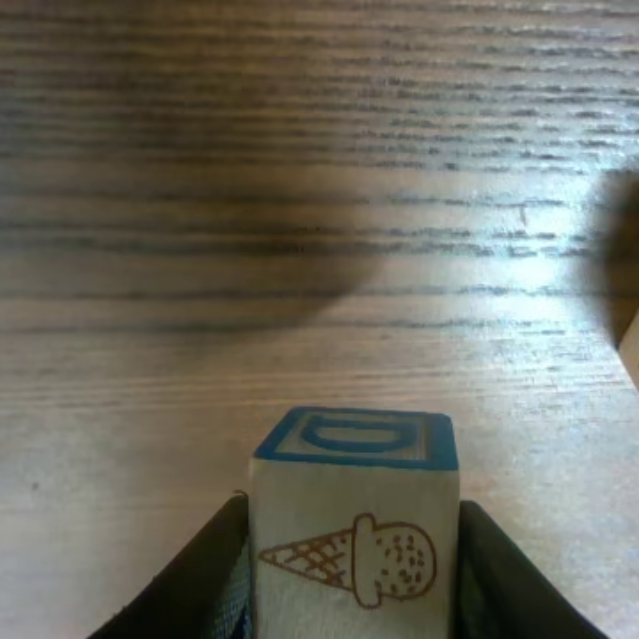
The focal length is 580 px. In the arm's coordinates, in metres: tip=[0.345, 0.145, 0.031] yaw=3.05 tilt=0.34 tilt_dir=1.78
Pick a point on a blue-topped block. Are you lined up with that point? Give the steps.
Blue-topped block: at (322, 435)
Where the gripper would land: (331, 356)
Error right in the picture ≈ -0.004 m
Error up in the picture ≈ 0.017 m (measured parallel to the ground, though from here the point appears below the landing spot)
Picture right, in the arm's axes = (cos(yaw), sin(yaw)) = (cos(3.05), sin(3.05)) = (-0.996, 0.091)
Picture up, in the arm's axes = (-sin(yaw), cos(yaw)) = (-0.091, -0.996)
Move = error right × picture right + error up × picture up = -0.004 × (-0.996, 0.091) + 0.017 × (-0.091, -0.996) = (0.002, -0.017) m
Target = tip + move = (0.345, 0.145) + (0.002, -0.017) = (0.347, 0.128) m
Length of the move = √(0.002² + (-0.017)²) = 0.017 m
Lined up (within 0.02 m)? 0.017 < 0.02, so yes
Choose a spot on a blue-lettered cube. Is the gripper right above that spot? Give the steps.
Blue-lettered cube: at (352, 508)
Where the gripper would land: (331, 356)
Error right in the picture ≈ 0.000 m
Error up in the picture ≈ 0.019 m (measured parallel to the ground, though from here the point appears below the landing spot)
Picture right, in the arm's axes = (cos(yaw), sin(yaw)) = (cos(3.05), sin(3.05)) = (-0.996, 0.091)
Picture up, in the arm's axes = (-sin(yaw), cos(yaw)) = (-0.091, -0.996)
Move = error right × picture right + error up × picture up = 0.000 × (-0.996, 0.091) + 0.019 × (-0.091, -0.996) = (-0.002, -0.019) m
Target = tip + move = (0.345, 0.145) + (-0.002, -0.019) = (0.343, 0.126) m
Length of the move = √((-0.002)² + (-0.019)²) = 0.019 m
Lined up (within 0.02 m)? 0.019 < 0.02, so yes
